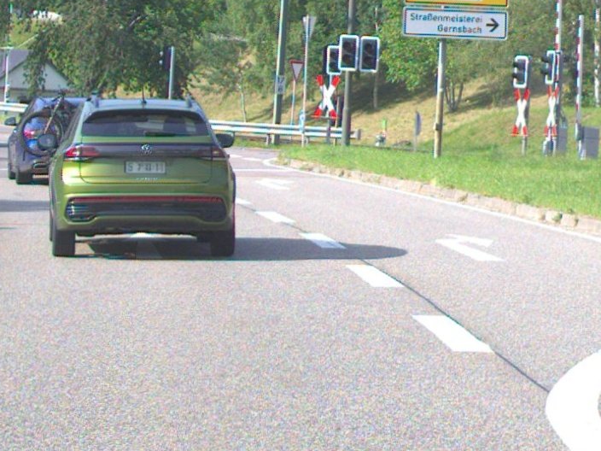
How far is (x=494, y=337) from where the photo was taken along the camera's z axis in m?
19.3

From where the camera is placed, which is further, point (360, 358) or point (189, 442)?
point (360, 358)

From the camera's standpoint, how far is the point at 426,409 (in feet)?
49.1

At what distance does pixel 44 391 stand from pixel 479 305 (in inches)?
286

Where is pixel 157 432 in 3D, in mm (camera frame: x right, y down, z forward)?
(-672, 969, 13828)

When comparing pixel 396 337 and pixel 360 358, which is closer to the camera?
pixel 360 358

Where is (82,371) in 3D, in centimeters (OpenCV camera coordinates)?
(-125, 83, 1683)

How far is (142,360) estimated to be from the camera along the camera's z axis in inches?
689

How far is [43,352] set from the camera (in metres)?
18.0

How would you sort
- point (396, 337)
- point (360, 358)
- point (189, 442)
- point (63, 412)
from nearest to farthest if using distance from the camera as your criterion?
1. point (189, 442)
2. point (63, 412)
3. point (360, 358)
4. point (396, 337)

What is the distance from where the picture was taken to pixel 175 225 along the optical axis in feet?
86.2

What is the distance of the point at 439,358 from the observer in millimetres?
17804

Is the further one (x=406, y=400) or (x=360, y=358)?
(x=360, y=358)

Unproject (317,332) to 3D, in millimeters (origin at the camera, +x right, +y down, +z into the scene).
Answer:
(113, 713, 19662)

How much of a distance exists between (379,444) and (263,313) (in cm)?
812

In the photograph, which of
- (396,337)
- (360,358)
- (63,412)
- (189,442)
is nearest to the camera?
(189,442)

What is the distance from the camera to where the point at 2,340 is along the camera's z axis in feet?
61.4

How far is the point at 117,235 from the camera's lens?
2617cm

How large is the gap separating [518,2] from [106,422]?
42149mm

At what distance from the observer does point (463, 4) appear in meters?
55.8

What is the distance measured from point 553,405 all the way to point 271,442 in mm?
2212

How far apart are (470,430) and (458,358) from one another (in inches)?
148

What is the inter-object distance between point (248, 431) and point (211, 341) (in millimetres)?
4927
